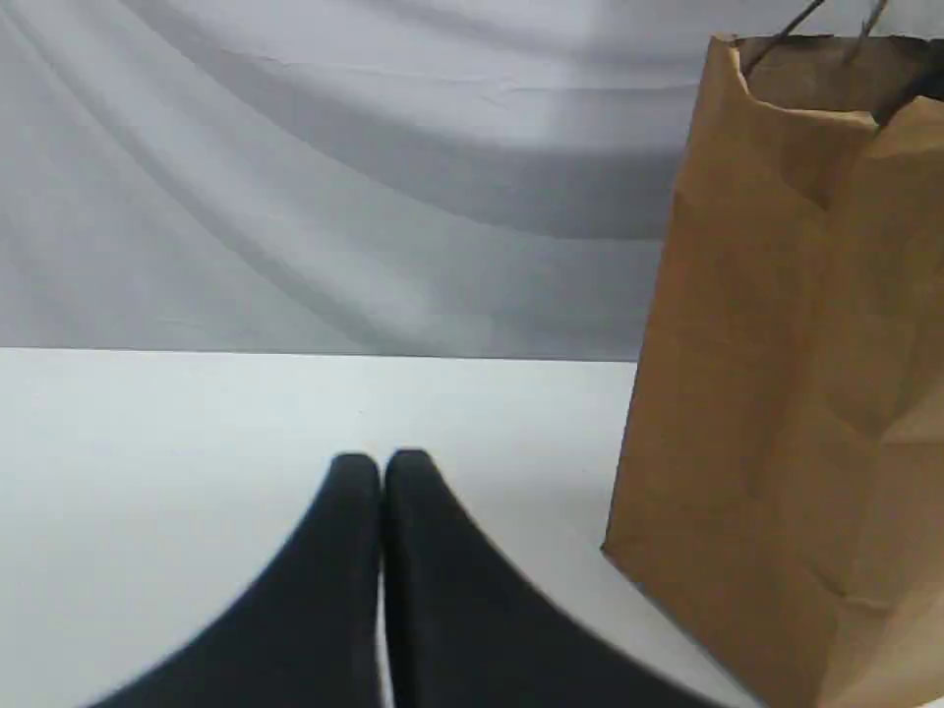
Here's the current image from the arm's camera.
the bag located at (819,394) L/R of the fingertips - right
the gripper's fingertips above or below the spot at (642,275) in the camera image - below
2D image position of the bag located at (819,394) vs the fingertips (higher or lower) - higher
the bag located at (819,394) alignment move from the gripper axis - right 6 in; down 3 in
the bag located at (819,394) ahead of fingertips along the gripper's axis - 7 in
